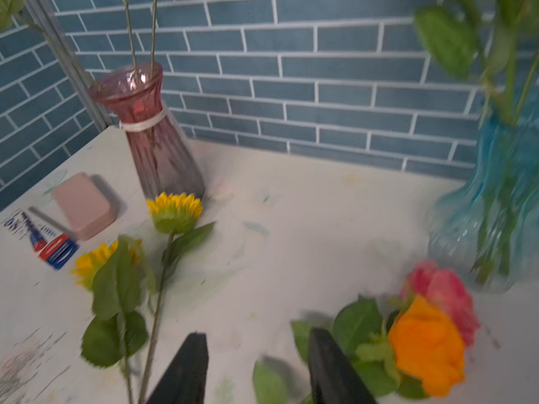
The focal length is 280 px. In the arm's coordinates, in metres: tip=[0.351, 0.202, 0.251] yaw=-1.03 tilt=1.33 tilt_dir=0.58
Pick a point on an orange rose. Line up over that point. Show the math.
Orange rose: pixel (426, 344)
Spot straight below the gripper: below the image
Gap right in the image ≈ 0.116 m
Gap up in the image ≈ 0.060 m
Image right, in the arm's axes = (cos(yaw), sin(yaw)) = (cos(-1.03), sin(-1.03)) = (0.515, -0.857)
Image up, in the arm's axes = (-sin(yaw), cos(yaw)) = (0.857, 0.515)
Move = gap right × image right + gap up × image up = 0.116 × (0.515, -0.857) + 0.060 × (0.857, 0.515) = (0.111, -0.069) m
New position = tip + move = (0.351, 0.202) + (0.111, -0.069) = (0.462, 0.133) m
Length of the move = √(0.111² + (-0.069)²) = 0.131 m
Already lined up (within 0.02 m)? 0.131 ≥ 0.02, so no
